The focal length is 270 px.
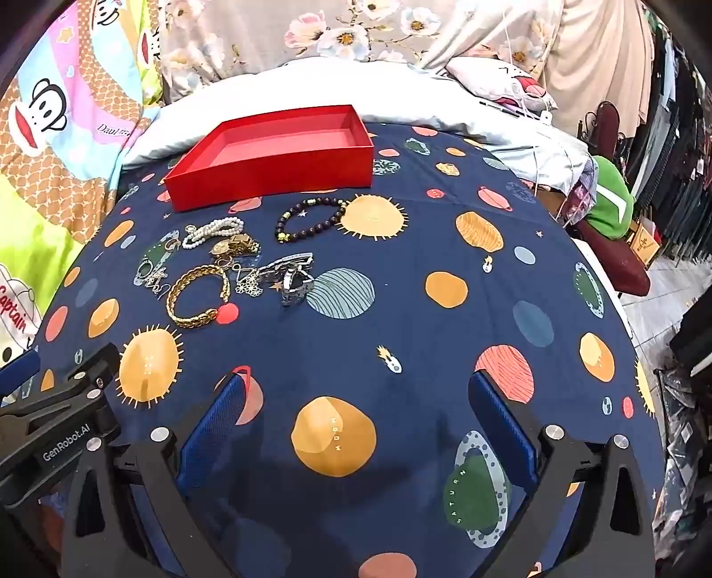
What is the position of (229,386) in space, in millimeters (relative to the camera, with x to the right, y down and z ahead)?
(-52, 36, 100)

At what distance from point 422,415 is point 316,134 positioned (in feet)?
1.491

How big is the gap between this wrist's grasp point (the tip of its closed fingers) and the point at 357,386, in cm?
3.4

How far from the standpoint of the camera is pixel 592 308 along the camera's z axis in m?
0.196

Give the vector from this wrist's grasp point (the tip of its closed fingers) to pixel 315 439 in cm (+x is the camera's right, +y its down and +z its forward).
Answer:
(-2.4, 4.2, 1.0)

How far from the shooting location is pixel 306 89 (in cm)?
58.9

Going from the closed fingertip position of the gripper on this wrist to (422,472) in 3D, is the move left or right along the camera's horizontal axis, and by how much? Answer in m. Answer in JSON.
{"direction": "right", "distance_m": 0.035}

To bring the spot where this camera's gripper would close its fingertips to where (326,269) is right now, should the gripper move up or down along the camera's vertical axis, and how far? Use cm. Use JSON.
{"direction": "up", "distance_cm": 6.0}

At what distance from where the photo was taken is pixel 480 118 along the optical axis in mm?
488

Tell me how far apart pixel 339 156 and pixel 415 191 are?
0.312 feet

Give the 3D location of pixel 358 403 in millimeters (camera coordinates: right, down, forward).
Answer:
(1, 61, 153)

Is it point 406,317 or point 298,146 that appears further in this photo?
point 298,146

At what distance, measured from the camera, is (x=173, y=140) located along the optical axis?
38.6 centimetres

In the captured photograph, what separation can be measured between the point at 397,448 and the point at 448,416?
0.036 m

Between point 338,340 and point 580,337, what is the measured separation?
204 millimetres

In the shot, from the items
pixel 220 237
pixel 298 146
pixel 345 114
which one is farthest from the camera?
pixel 345 114

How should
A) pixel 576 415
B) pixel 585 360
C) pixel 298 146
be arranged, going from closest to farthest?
pixel 576 415 → pixel 585 360 → pixel 298 146

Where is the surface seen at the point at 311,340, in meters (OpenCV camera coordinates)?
(-0.030, 0.027, 0.178)

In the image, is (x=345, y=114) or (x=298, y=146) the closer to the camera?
(x=298, y=146)

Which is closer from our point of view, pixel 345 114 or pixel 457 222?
pixel 457 222

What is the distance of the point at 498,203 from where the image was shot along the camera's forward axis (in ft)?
0.962

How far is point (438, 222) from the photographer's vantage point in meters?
0.258

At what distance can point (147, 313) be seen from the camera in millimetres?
186

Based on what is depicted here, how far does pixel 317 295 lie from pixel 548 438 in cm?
17.1

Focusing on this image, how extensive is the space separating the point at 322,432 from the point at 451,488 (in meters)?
0.081

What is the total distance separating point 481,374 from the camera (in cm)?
10.8

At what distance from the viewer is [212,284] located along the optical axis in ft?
0.681
